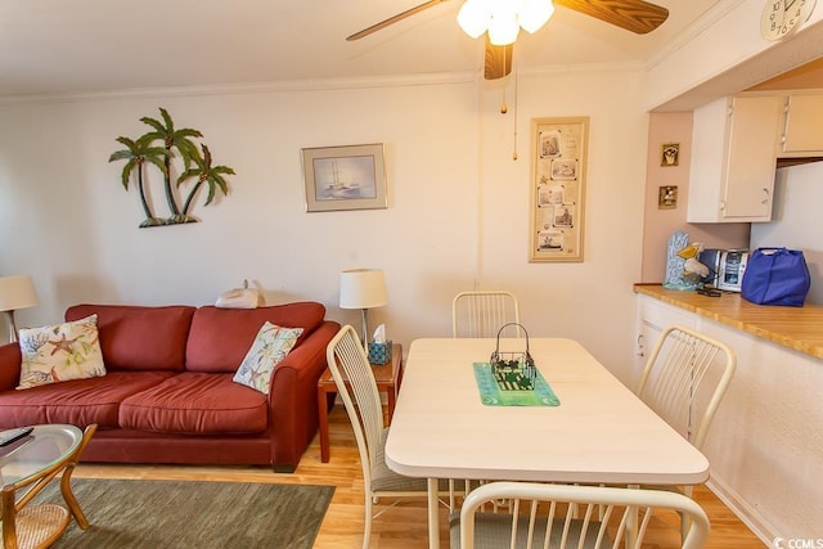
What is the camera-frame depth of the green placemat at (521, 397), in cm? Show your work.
Opposite edges: (477, 386), (550, 386)
True span across the view: about 27.7 cm
Span in the image = 550 - 477 = 73 px
Focal length: about 370 px
Distance = focal length * true span / span in the image = 370 * 27.7 / 73 = 140.4 cm
